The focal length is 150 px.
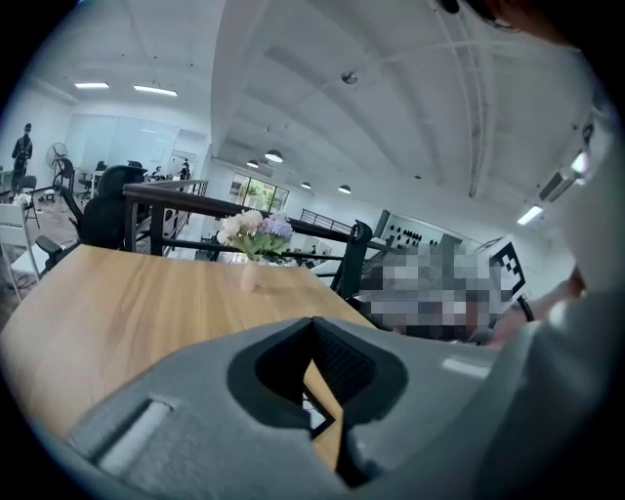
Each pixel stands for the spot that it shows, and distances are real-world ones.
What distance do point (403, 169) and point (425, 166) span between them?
0.823m

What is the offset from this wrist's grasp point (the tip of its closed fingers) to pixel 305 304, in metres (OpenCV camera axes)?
(-0.033, 0.179, 0.454)

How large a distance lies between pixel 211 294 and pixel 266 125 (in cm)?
525.9

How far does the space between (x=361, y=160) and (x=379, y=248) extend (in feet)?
14.716

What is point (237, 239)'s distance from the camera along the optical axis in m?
0.427

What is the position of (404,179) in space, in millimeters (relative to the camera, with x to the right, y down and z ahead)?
(3611, -2595, 4850)

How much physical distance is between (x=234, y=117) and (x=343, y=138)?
134.21 inches

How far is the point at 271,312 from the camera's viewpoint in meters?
0.453

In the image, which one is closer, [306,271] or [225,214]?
[225,214]

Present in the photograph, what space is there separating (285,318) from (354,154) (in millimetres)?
5547

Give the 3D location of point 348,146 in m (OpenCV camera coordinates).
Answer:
(1.186, -3.209, 4.156)

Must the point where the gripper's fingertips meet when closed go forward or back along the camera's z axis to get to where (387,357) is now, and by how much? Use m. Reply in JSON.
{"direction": "back", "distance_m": 0.060}

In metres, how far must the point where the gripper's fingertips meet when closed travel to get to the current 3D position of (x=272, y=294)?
0.488

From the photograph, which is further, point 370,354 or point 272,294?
point 272,294

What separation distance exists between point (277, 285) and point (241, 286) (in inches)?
6.43

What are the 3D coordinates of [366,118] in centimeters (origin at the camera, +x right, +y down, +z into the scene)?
(130.5, -301.7, 270.5)

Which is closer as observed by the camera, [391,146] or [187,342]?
[187,342]

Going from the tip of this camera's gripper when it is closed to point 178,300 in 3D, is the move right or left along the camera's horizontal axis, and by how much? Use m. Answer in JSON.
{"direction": "left", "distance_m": 0.396}

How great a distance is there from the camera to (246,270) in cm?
48.9

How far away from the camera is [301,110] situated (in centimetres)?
295.6

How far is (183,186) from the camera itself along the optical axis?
129.2 cm

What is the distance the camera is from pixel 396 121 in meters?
2.406

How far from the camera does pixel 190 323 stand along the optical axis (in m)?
0.287

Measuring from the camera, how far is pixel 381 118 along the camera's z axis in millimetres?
2539

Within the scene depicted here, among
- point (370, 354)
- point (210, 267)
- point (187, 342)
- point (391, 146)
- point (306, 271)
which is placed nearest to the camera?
point (370, 354)

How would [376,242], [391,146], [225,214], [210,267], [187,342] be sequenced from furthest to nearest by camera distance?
[391,146] > [376,242] > [225,214] > [210,267] > [187,342]

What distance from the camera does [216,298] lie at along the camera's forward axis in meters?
0.410
